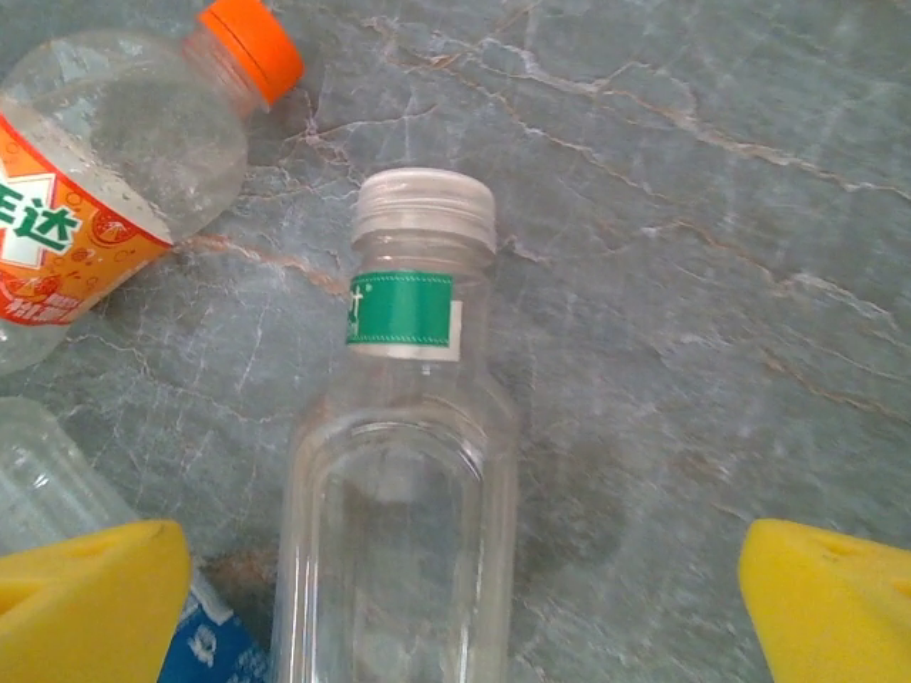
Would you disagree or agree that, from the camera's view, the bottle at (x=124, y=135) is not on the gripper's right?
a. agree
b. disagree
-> a. agree
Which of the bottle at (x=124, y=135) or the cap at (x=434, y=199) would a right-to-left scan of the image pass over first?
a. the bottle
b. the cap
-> b. the cap
